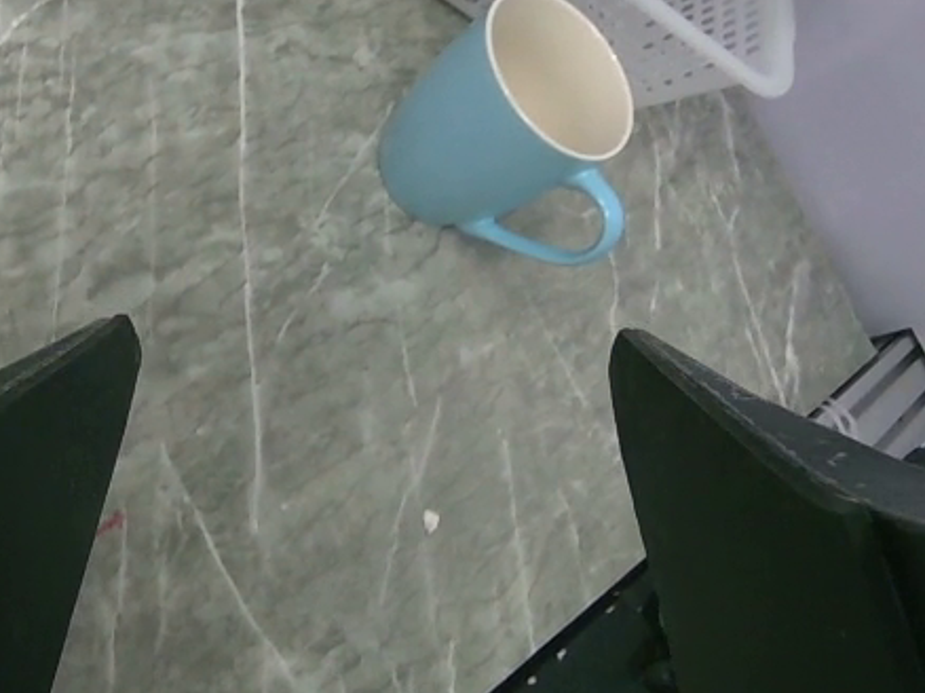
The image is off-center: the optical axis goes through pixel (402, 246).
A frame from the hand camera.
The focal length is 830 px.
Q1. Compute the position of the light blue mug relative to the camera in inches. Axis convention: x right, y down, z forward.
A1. [0.9, -1.7, 14.0]

